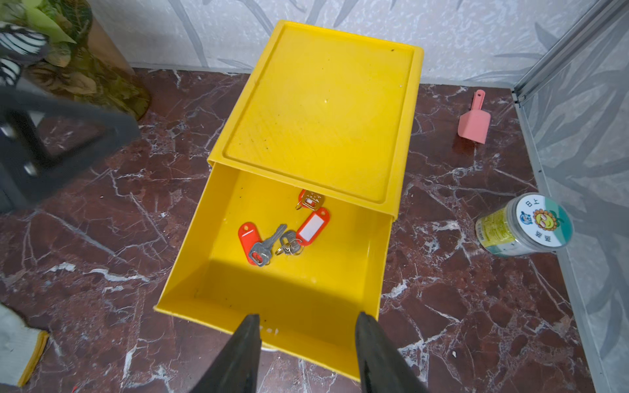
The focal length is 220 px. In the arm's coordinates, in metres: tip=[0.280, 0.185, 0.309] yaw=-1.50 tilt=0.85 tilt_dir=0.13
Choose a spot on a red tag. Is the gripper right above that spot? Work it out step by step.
Red tag: at (313, 225)
Spot straight below the gripper: (316, 306)
Offset right in the image ≈ -0.003 m
Offset up in the image ≈ 0.080 m
Image right, in the arm's axes = (cos(yaw), sin(yaw)) = (cos(-1.50), sin(-1.50)) = (0.071, -0.997)
Image up, in the arm's axes = (-sin(yaw), cos(yaw)) = (0.997, 0.071)
Move = offset right · image right + offset up · image up = -0.003 · (0.071, -0.997) + 0.080 · (0.997, 0.071) = (0.080, 0.009) m
New position = tip + move = (0.280, 0.185) + (0.080, 0.009) = (0.360, 0.194) m
Distance to move = √(0.080² + 0.009²) = 0.081 m
Lined up (within 0.02 m)? 0.081 ≥ 0.02, so no
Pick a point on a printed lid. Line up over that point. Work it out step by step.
Printed lid: at (544, 221)
Spot straight below the gripper: (316, 306)
Offset right in the image ≈ 0.340 m
Offset up in the image ≈ 0.108 m
Image right, in the arm's axes = (cos(yaw), sin(yaw)) = (cos(-1.50), sin(-1.50)) = (0.071, -0.997)
Image up, in the arm's axes = (-sin(yaw), cos(yaw)) = (0.997, 0.071)
Move = offset right · image right + offset up · image up = 0.340 · (0.071, -0.997) + 0.108 · (0.997, 0.071) = (0.132, -0.331) m
New position = tip + move = (0.280, 0.185) + (0.132, -0.331) = (0.412, -0.146) m
Distance to move = √(0.132² + (-0.331)²) = 0.356 m
Already lined up (within 0.02 m)? 0.356 ≥ 0.02, so no
